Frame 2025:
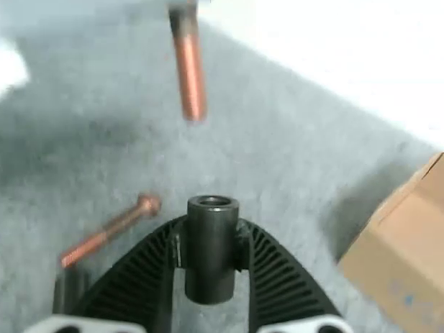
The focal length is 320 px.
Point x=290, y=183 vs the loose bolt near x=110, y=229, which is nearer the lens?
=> the loose bolt near x=110, y=229
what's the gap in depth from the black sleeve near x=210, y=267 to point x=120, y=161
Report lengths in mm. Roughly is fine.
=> ~173 mm
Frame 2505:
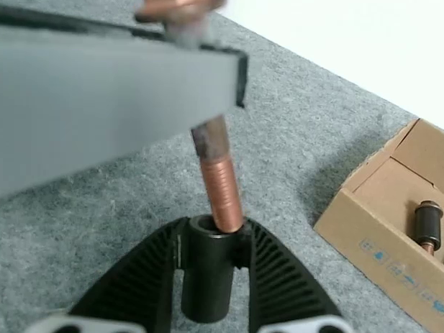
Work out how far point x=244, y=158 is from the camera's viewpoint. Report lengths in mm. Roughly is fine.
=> ~296 mm
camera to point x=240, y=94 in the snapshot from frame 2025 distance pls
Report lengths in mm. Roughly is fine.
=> ~408 mm
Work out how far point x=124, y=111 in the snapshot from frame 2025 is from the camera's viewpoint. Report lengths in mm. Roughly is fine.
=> ~334 mm
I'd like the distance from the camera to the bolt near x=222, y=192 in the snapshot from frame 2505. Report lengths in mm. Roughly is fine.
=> ~101 mm
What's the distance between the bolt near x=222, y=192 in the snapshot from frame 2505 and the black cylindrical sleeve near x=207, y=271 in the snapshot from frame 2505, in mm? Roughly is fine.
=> ~30 mm
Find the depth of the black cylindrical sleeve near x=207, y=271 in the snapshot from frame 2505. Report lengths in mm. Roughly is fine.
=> ~112 mm
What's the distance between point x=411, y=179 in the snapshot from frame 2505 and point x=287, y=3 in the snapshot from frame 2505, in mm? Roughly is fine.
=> ~290 mm
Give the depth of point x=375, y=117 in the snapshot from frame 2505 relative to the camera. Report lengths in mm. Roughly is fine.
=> ~392 mm
